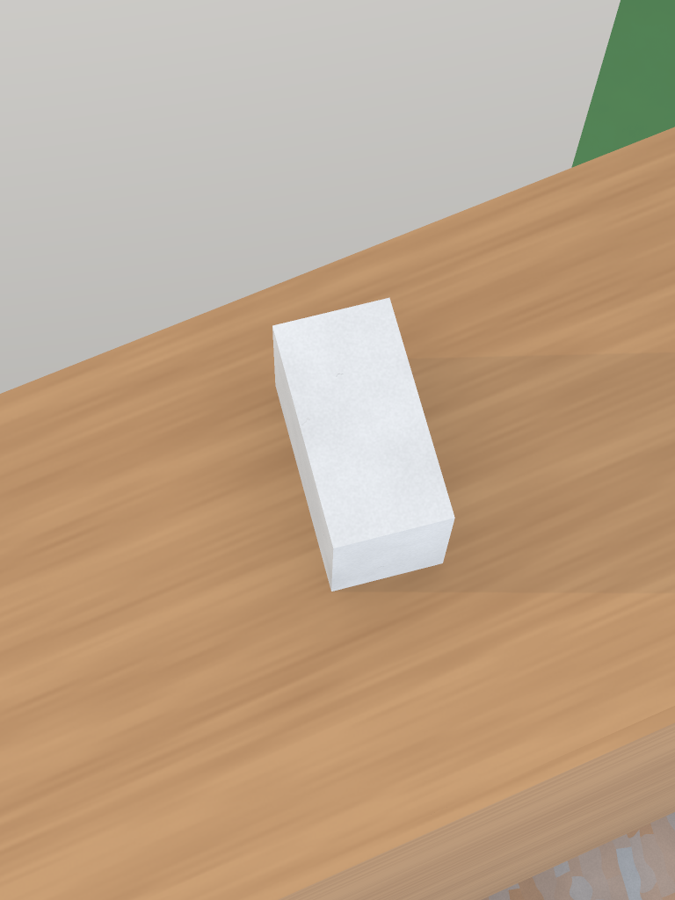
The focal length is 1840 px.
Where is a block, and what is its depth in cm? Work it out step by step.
Pixel: (361, 444)
Edge pixels: (327, 313), (398, 574)
Size in the image = sqrt((398 - 327)^2 + (574 - 313)^2) = 270 px
Actual size ≈ 7.2 cm
Distance = focal length * actual size / size in the image = 1840 * 7.2 / 270 = 49.1 cm
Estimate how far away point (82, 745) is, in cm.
47.3
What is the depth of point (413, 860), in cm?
53.2
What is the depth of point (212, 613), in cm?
48.4
